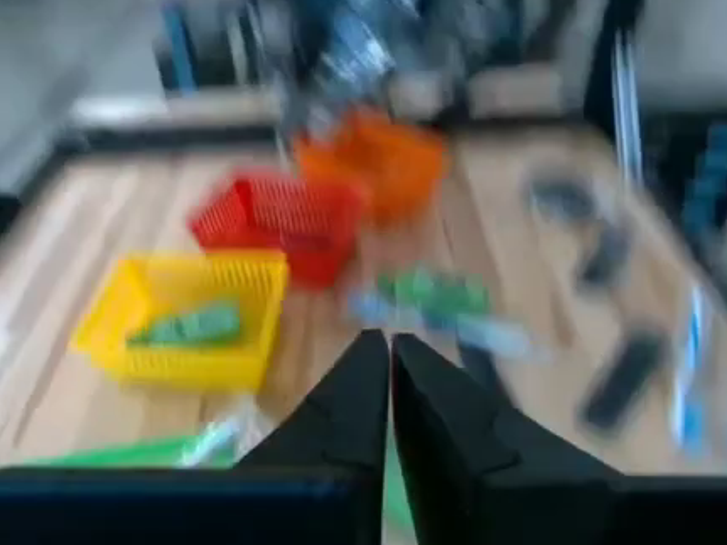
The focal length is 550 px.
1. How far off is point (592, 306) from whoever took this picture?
49.9 centimetres
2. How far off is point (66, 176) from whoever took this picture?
70.4 centimetres
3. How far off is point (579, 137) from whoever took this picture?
74.3 centimetres
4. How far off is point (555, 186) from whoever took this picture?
64.2 centimetres
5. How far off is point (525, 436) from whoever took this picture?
6.6 centimetres
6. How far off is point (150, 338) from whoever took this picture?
44.7 centimetres
